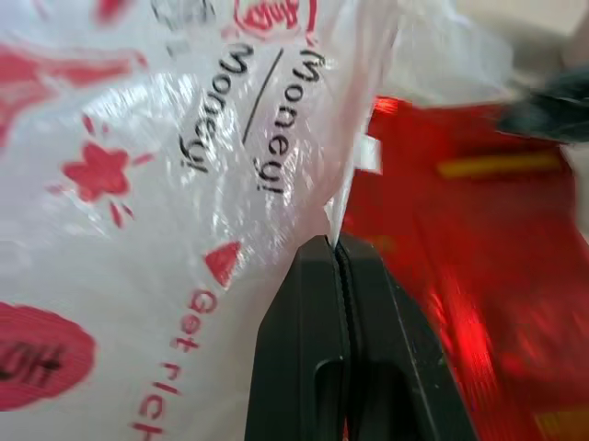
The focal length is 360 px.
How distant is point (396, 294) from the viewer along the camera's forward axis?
6.8 cm

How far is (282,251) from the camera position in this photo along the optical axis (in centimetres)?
10.3

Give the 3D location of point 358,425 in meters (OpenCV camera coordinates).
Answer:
(0.011, 0.035, 0.061)

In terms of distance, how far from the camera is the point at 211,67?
0.404ft

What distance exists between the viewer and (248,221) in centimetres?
10.7

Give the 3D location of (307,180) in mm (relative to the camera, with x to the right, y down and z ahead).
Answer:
(4, -12, 108)

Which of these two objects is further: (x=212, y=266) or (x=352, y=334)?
(x=212, y=266)

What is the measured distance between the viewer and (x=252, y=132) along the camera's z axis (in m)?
0.12

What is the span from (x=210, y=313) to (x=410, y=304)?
0.188ft

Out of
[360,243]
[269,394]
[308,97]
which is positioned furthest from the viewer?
[308,97]

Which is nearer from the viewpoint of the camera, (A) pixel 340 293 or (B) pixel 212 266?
(A) pixel 340 293

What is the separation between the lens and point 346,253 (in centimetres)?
7.8

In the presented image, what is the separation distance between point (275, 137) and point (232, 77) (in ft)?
0.09

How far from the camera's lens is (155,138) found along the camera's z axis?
11.3cm

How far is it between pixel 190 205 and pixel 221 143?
2.2cm

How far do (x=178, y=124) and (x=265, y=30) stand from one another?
4.8cm

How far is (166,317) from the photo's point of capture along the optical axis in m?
0.10

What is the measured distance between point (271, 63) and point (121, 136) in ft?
0.18

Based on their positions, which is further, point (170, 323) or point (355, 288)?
point (170, 323)

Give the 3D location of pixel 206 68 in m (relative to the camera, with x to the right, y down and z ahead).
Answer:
(-0.030, -0.052, 0.123)

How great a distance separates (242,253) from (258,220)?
0.42 inches

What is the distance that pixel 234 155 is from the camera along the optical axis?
113 mm

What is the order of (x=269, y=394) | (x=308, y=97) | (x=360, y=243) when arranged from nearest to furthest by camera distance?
(x=269, y=394) < (x=360, y=243) < (x=308, y=97)
